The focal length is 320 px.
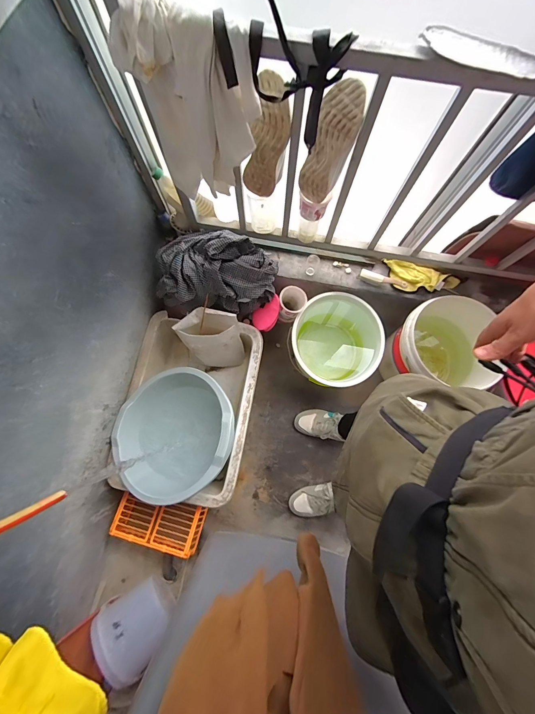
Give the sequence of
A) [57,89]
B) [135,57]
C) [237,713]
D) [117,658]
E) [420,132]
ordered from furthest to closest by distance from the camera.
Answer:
[117,658]
[420,132]
[57,89]
[135,57]
[237,713]

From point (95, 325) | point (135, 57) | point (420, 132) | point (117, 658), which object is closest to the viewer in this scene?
point (135, 57)

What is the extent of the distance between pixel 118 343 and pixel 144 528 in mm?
606

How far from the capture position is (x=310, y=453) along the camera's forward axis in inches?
47.47

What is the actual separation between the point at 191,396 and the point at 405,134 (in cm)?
91.4

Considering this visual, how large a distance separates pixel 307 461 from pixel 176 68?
45.12 inches

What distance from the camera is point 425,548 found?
0.958 feet

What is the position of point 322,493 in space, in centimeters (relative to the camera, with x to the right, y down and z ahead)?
(18.8, 45.3, 110.3)

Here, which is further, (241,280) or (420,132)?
(241,280)

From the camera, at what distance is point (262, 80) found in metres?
0.542

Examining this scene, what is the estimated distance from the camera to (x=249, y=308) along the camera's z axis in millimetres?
1075

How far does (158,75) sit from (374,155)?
460 mm

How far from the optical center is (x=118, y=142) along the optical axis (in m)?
0.703

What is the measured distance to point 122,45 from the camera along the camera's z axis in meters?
0.443

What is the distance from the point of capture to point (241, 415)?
104.2 centimetres

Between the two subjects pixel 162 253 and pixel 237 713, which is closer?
pixel 237 713

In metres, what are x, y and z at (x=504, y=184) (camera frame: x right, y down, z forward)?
(0.500, -0.367, 0.636)

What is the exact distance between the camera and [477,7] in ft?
1.249

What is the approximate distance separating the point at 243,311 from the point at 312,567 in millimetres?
747

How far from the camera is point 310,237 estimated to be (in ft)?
2.934

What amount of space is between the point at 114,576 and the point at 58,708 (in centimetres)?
65.0

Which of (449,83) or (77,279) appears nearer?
(449,83)

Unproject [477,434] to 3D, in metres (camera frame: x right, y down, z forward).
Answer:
(0.201, 0.072, 0.306)
